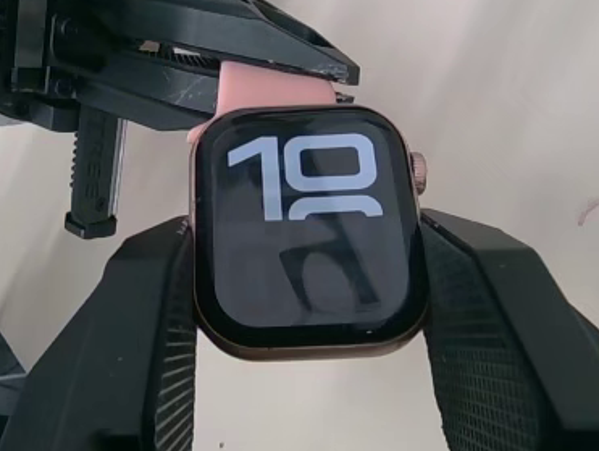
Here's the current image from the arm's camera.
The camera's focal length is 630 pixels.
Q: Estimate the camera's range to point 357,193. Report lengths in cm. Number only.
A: 9.6
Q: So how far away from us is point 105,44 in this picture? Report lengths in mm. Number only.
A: 138
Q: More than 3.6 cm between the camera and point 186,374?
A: yes
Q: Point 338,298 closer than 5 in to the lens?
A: yes
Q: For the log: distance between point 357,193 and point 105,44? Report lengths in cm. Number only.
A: 7.6
